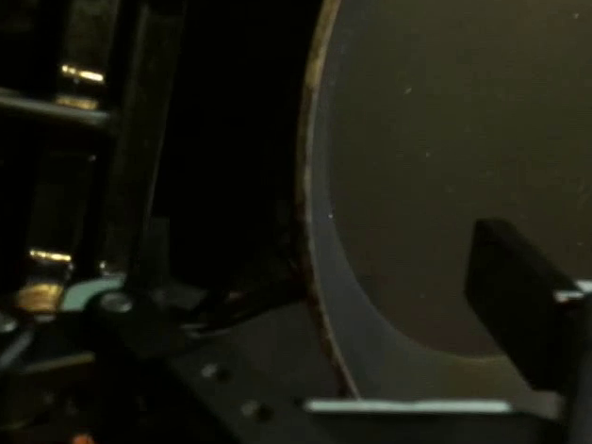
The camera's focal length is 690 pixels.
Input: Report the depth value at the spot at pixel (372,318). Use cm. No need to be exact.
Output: 21 centimetres
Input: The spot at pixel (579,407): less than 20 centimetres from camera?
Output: yep
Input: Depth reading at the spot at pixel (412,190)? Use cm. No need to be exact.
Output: 22 centimetres
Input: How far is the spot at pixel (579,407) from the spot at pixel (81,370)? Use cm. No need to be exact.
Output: 7 centimetres
